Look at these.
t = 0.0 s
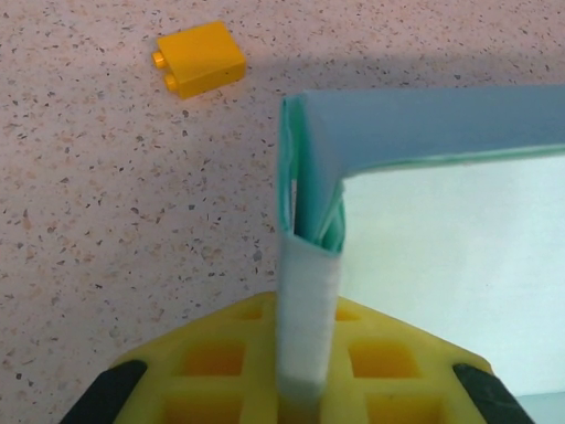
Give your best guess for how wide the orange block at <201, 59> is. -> About 4.2 cm.
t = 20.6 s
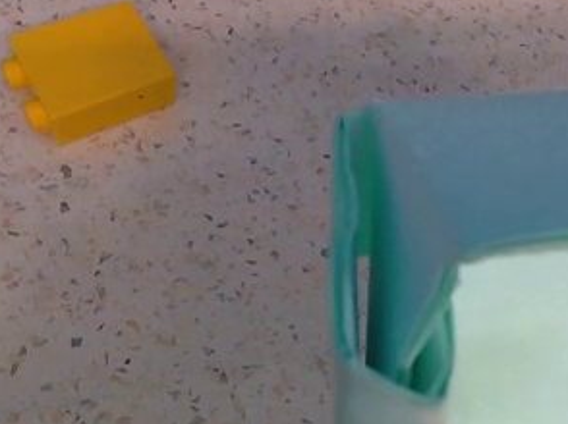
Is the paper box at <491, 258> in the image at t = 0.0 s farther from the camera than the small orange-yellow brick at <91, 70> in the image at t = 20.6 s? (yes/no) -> No.
